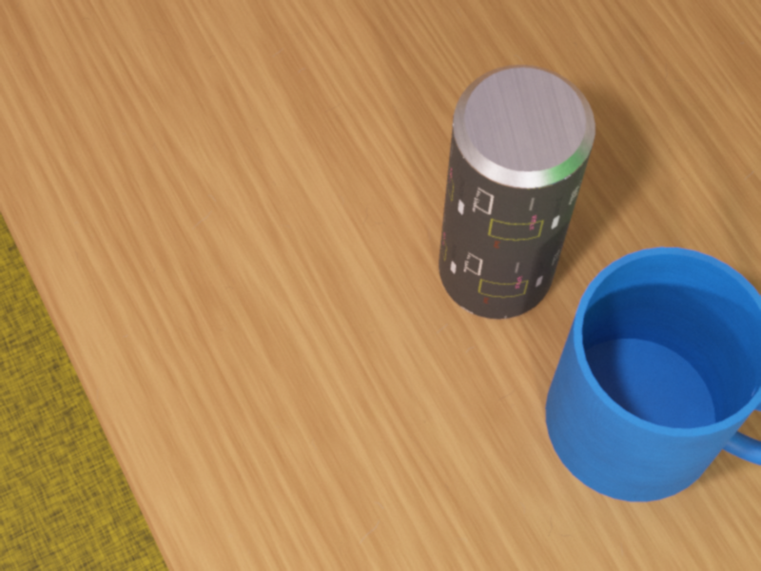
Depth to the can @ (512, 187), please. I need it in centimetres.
About 48.8 cm.

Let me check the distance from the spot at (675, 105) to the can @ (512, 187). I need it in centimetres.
About 19.8 cm.

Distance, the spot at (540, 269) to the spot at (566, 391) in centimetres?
About 5.9 cm.

